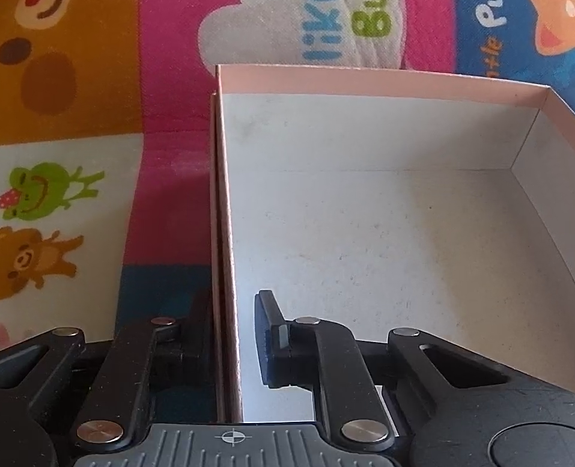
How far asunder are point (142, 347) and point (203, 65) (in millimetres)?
197

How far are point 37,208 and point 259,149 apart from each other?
0.13m

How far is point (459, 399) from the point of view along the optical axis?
0.07 metres

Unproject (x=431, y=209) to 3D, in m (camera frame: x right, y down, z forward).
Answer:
(0.074, -0.011, 0.224)

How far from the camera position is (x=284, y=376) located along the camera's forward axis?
3.86 inches

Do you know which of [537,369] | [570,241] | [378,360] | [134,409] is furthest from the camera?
[570,241]

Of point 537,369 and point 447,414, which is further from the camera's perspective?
point 537,369

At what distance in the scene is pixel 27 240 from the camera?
204 mm

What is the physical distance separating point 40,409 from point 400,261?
170mm

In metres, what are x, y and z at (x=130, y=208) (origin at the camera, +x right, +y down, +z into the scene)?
(-0.079, -0.012, 0.217)

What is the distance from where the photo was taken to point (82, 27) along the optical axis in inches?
8.78

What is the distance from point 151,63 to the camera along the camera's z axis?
0.773ft

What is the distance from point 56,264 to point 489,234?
0.22 meters

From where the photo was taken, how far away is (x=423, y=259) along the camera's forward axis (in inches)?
8.21

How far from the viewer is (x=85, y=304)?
17.9 centimetres

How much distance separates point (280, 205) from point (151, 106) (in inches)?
4.00

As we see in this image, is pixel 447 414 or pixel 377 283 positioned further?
pixel 377 283

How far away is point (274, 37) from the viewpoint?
24.3 cm

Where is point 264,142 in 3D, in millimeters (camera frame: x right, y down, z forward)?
(-10, -43, 209)

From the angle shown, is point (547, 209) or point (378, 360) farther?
point (547, 209)

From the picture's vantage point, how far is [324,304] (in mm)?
182

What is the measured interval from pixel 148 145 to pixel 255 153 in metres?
0.07

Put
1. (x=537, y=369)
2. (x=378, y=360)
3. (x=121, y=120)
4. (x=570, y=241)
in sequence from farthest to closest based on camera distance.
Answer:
1. (x=121, y=120)
2. (x=570, y=241)
3. (x=537, y=369)
4. (x=378, y=360)
